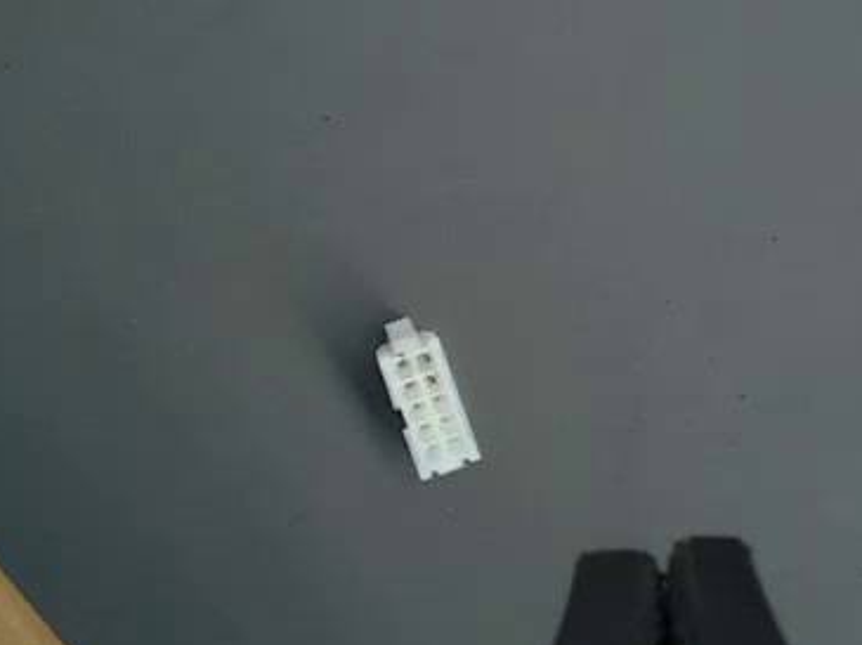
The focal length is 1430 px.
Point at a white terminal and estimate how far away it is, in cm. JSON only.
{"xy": [428, 395], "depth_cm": 26.6}
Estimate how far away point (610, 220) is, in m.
0.291
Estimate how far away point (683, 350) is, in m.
0.296
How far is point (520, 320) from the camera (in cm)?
28.9
